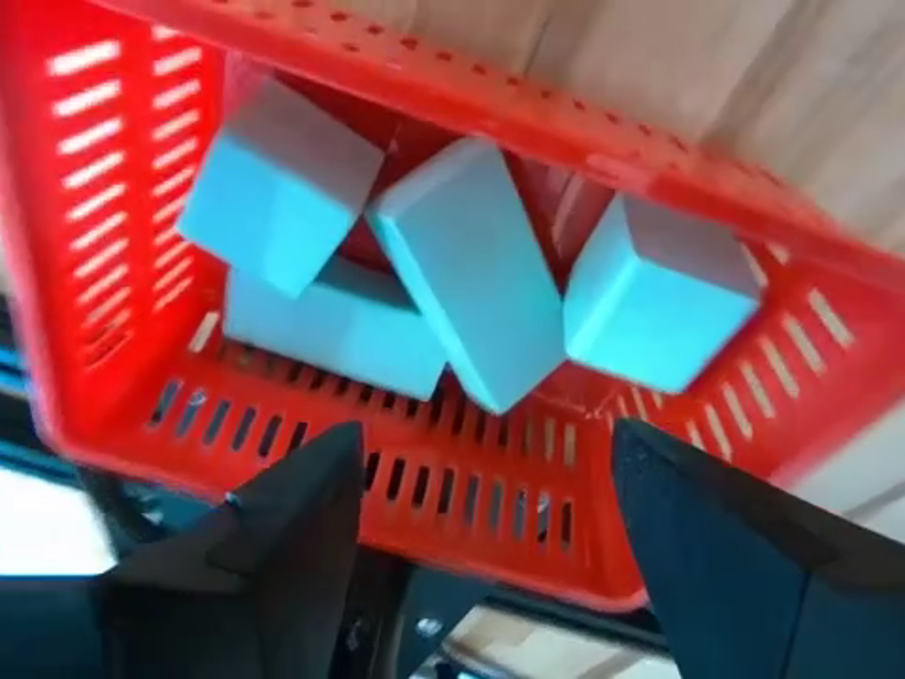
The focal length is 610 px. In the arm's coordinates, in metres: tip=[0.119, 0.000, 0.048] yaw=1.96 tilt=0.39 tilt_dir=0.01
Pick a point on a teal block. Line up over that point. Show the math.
Teal block: at (445, 217)
Where the gripper would land: (511, 307)
Error right in the picture ≈ -0.015 m
Error up in the picture ≈ 0.024 m
Picture right, in the arm's axes = (cos(yaw), sin(yaw)) = (cos(1.96), sin(1.96)) = (-0.379, 0.925)
Picture up, in the arm's axes = (-sin(yaw), cos(yaw)) = (-0.925, -0.379)
Move = error right × picture right + error up × picture up = -0.015 × (-0.379, 0.925) + 0.024 × (-0.925, -0.379) = (-0.017, -0.023) m
New position = tip + move = (0.119, 0.000) + (-0.017, -0.023) = (0.102, -0.023) m
Length of the move = √((-0.017)² + (-0.023)²) = 0.029 m
Lined up already (within 0.02 m)? 0.029 ≥ 0.02, so no
